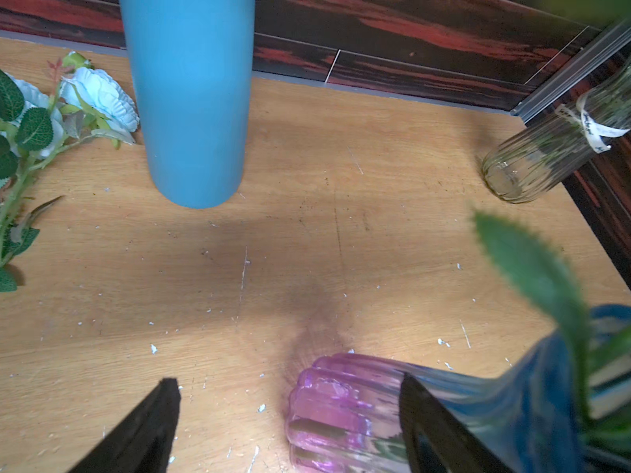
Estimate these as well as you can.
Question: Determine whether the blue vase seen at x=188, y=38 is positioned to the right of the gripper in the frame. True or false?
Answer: false

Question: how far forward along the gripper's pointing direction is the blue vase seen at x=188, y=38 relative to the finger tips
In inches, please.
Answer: 4.8 in in the pointing direction.

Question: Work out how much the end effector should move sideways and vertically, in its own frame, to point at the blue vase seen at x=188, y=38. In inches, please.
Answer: Shift 2.1 in to the left and 4.6 in up.

